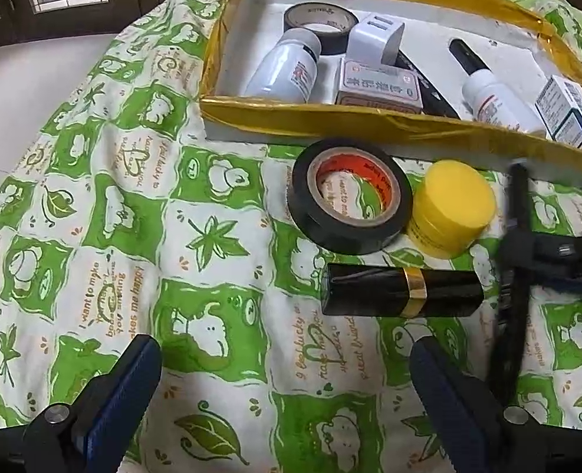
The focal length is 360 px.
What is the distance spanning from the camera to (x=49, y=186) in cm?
16.4

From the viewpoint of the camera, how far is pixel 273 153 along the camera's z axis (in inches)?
7.54

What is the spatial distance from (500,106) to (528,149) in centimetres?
3.4

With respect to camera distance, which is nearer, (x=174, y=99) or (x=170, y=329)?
(x=170, y=329)

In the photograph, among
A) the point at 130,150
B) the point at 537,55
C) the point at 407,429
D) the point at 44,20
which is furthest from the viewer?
the point at 44,20

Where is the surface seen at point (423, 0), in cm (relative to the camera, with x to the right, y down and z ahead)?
(12.4, -21.9, 26.7)

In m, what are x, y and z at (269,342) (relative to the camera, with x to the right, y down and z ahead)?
(-0.008, 0.041, 0.136)

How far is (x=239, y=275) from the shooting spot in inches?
5.85

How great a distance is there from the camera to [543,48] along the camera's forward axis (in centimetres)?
25.4

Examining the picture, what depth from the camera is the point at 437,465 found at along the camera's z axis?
11.5 cm

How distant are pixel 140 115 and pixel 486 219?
189mm

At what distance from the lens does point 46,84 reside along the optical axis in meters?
1.03

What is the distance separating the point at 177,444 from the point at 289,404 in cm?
4.4

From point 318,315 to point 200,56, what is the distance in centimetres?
18.8

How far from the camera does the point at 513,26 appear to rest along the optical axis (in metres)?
0.26

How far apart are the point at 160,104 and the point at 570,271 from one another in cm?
22.7

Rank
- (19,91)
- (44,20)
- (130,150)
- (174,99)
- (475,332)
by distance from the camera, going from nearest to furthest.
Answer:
1. (475,332)
2. (130,150)
3. (174,99)
4. (19,91)
5. (44,20)

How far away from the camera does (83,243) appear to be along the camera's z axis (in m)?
0.15

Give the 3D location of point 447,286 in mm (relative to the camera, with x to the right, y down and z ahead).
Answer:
(69, 22, 147)

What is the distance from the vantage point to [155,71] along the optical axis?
201mm

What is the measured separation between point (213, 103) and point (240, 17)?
11.3cm

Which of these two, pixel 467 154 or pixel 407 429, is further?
pixel 467 154

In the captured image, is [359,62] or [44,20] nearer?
[359,62]
